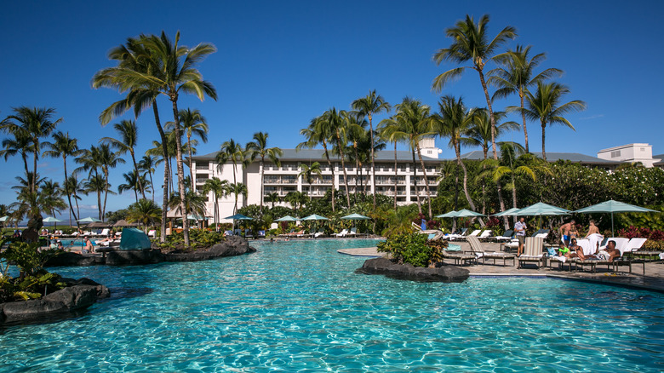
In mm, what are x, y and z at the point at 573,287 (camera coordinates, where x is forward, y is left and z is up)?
(10594, -6418, -2683)

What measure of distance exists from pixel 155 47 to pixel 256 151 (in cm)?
2866

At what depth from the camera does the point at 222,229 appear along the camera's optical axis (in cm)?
3756

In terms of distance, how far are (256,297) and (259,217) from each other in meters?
36.9

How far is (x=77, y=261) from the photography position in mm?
17438

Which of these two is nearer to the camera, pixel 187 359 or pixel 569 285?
pixel 187 359

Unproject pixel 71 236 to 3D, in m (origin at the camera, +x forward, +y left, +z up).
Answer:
(42.53, 27.86, -5.32)

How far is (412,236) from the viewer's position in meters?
13.5

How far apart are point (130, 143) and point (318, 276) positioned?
3002 cm

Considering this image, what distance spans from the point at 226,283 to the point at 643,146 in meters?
76.3

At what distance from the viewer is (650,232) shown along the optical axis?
53.1 feet

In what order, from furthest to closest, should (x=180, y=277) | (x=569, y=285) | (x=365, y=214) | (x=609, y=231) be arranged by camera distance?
(x=365, y=214)
(x=609, y=231)
(x=180, y=277)
(x=569, y=285)

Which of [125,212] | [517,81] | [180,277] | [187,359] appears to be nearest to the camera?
[187,359]

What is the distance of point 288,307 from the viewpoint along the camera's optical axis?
352 inches

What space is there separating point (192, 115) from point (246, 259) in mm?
20636

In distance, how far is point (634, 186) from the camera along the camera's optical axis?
1944 cm

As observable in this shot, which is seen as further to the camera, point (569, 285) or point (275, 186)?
point (275, 186)

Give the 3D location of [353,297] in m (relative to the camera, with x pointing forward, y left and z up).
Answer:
(9.86, -0.54, -2.75)

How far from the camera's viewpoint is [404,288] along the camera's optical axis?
36.3 feet

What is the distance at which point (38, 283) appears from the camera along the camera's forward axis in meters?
8.91

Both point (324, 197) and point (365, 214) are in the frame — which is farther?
point (324, 197)

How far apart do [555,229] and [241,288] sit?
17349mm

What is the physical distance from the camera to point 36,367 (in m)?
5.67
